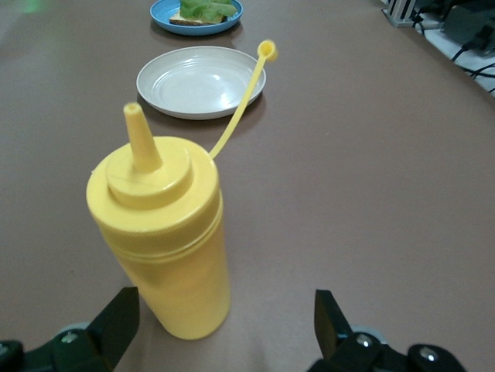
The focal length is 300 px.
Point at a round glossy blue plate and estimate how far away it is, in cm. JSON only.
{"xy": [179, 29], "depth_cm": 58.8}
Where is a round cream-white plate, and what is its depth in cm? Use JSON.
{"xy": [199, 81], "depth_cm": 48.7}
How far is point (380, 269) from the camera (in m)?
0.29
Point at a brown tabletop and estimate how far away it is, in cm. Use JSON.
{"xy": [363, 178], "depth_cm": 36.2}
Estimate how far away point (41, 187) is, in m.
0.34
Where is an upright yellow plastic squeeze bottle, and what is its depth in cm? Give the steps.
Location: (163, 248)
Endpoints: (95, 219), (222, 221)
Apparent size = √((222 - 95)² + (221 - 219)²) = 127 px
True size ≈ 5.7 cm
Distance = focal length · true size / apparent size = 300 · 5.7 / 127 = 13.5 cm
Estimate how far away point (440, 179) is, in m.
0.36
